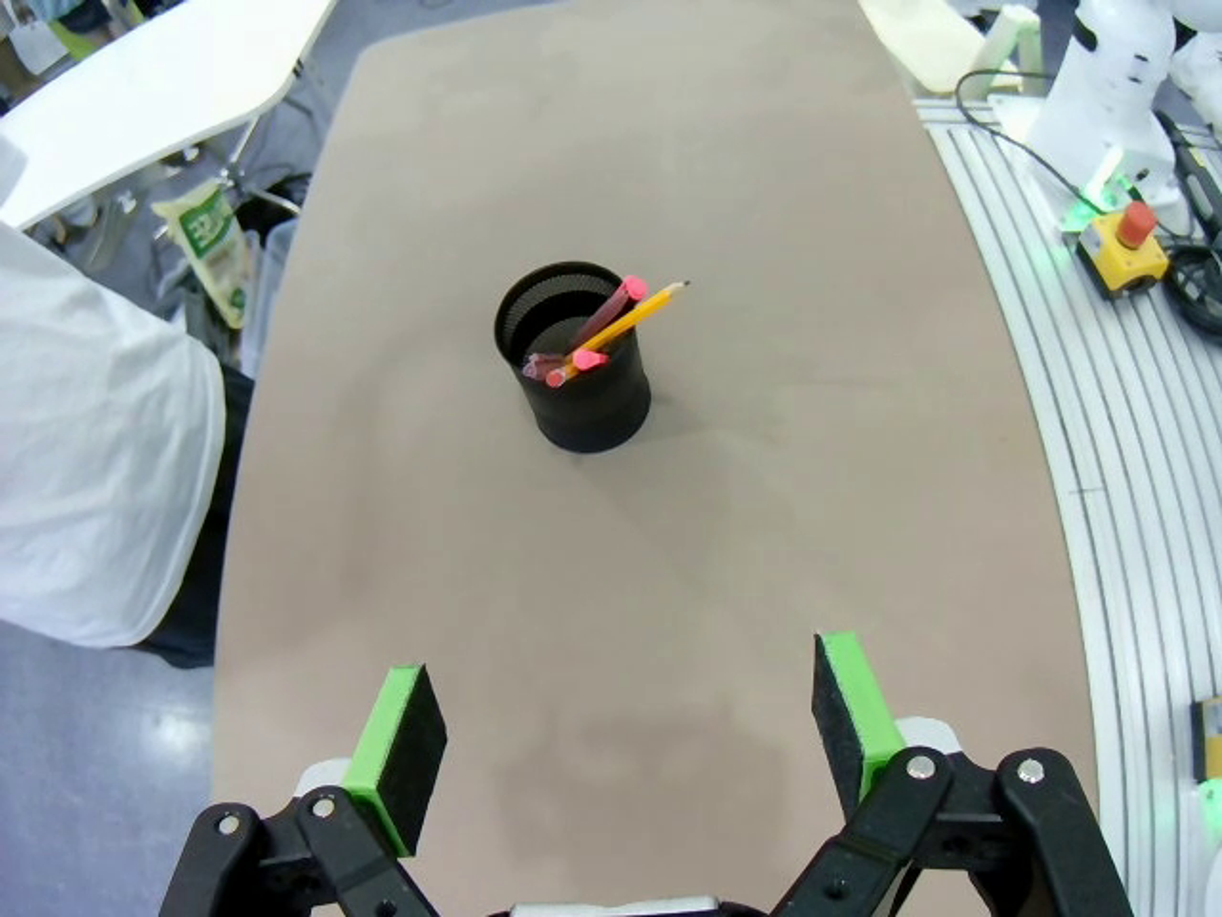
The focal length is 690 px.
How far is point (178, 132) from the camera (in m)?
0.729
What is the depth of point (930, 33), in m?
0.889
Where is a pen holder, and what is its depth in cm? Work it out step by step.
Location: (596, 411)
Opposite edges: (546, 268), (598, 452)
Apparent size = √((598 - 546)² + (452 - 268)²) = 191 px
Real size ≈ 12.5 cm
Depth = focal length × real size / apparent size = 690 × 12.5 / 191 = 45.2 cm
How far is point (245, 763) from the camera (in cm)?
41.2
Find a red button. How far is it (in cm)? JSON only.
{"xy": [1138, 220], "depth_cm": 51.1}
